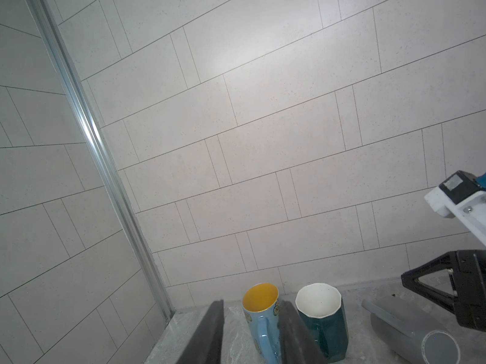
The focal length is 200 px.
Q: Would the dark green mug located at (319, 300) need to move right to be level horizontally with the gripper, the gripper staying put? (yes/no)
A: no
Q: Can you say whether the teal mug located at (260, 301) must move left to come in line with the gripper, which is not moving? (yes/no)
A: yes
